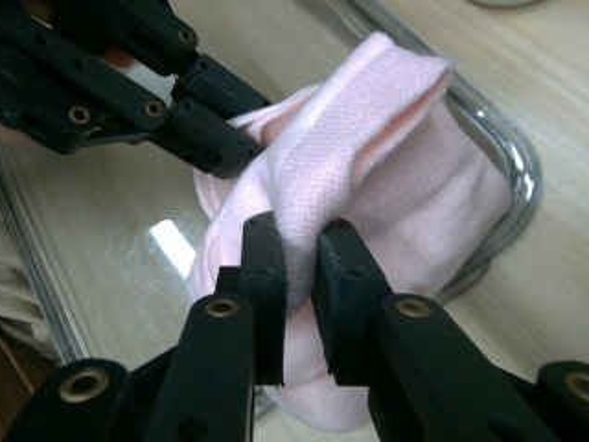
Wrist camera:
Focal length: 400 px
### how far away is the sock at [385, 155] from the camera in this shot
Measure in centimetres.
About 9.5 centimetres.

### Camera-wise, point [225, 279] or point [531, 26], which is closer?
Point [225, 279], I think.

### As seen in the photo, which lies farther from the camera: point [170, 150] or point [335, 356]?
The more distant is point [170, 150].

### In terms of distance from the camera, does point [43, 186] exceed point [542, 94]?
yes

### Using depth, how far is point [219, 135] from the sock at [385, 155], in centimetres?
Approximately 6.2 centimetres.

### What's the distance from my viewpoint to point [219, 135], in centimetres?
It's about 13.4 centimetres away.

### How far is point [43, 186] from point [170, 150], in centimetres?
approx 11.6 centimetres

